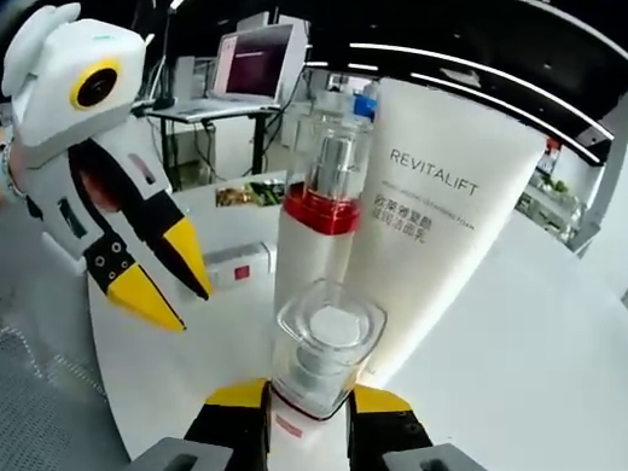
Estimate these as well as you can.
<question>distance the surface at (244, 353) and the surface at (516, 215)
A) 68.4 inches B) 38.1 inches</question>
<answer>B)</answer>
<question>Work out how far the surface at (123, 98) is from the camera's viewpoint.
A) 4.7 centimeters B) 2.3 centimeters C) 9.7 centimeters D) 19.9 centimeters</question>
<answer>C)</answer>
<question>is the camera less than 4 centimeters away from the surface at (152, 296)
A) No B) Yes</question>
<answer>A)</answer>
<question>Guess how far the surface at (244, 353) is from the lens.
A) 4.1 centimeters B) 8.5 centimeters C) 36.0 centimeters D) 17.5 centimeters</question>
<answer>D)</answer>
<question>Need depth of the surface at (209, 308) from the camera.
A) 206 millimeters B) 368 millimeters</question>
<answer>A)</answer>
